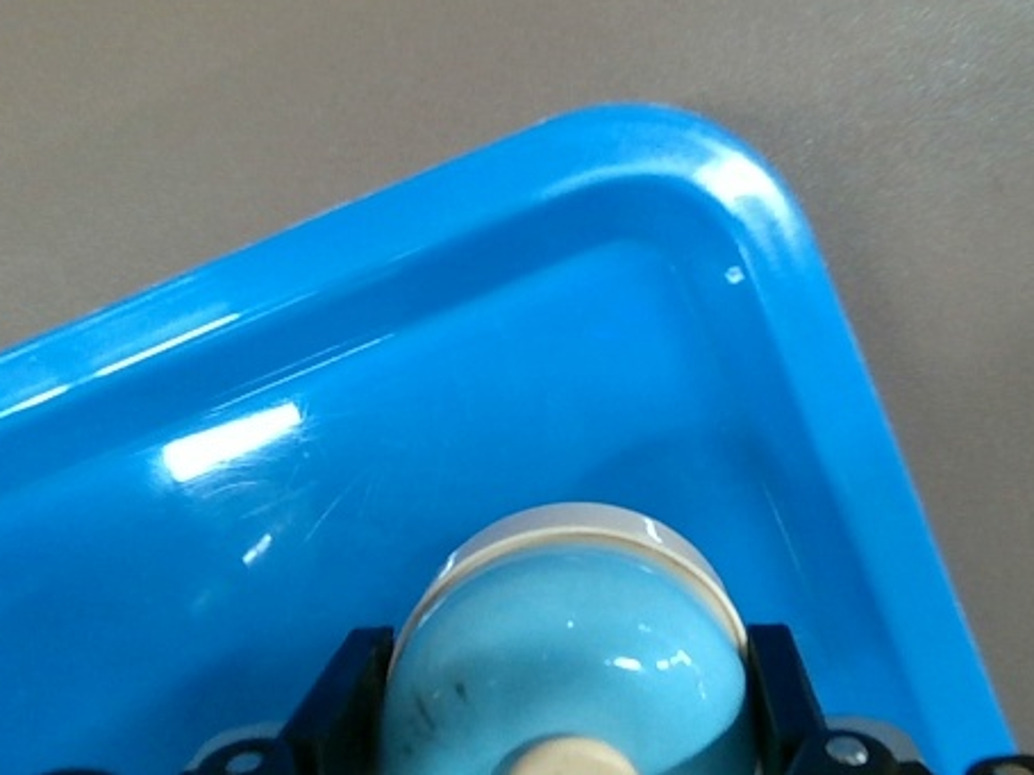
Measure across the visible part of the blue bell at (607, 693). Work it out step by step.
True size ≈ 5.4 cm
Endpoints: (385, 693), (746, 693)
Apparent size = 746 - 385 = 361 px
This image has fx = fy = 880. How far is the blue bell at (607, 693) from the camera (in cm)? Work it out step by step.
Distance from the camera = focal length · true size / apparent size = 880 · 5.4 / 361 = 13.2 cm
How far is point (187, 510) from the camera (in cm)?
19.6
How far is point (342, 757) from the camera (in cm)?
12.5
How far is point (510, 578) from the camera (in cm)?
13.1
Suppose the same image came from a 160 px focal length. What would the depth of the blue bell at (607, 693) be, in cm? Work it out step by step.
Distance from the camera = focal length · true size / apparent size = 160 · 5.4 / 361 = 2.4 cm
